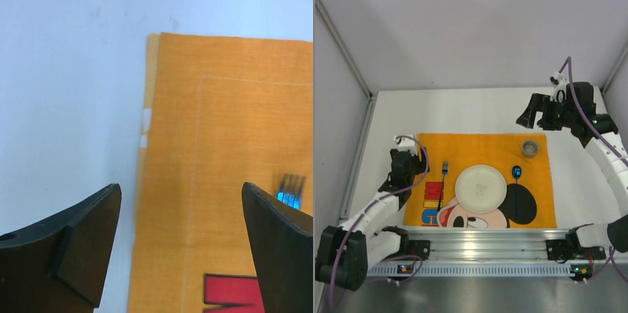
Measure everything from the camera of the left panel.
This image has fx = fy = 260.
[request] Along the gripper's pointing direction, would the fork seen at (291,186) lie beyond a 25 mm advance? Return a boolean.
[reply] True
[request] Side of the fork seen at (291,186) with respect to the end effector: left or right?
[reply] Right.
